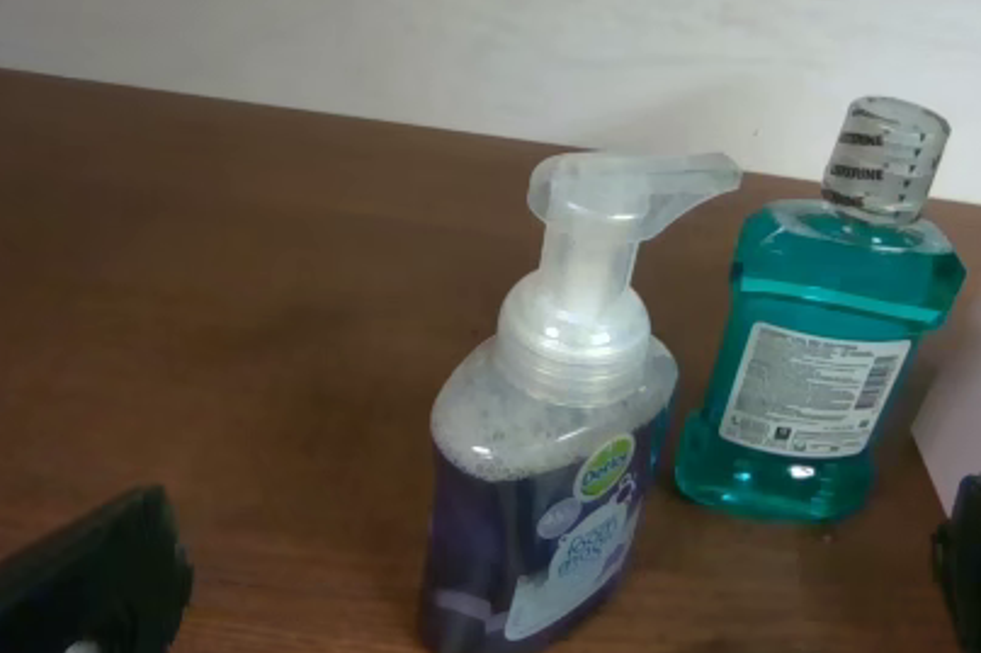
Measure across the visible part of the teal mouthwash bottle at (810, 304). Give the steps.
Physical size ≈ 6.8 cm
Endpoints: (731, 281), (920, 336)
Apparent size = sqrt((920 - 731)^2 + (336 - 281)^2) = 197 px
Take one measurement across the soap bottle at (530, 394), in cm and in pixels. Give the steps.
Physical size ≈ 6.5 cm
Endpoints: (456, 373), (664, 433)
Apparent size = sqrt((664 - 456)^2 + (433 - 373)^2) = 216 px
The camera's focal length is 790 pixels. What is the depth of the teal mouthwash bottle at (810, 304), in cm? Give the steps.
Depth = focal length * physical size / apparent size = 790 * 6.8 / 197 = 27.3 cm
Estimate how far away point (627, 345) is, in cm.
20.6
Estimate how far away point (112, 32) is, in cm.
59.6
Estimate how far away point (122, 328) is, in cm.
37.2
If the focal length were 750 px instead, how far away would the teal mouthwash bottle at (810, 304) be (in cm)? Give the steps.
Depth = focal length * physical size / apparent size = 750 * 6.8 / 197 = 25.9 cm
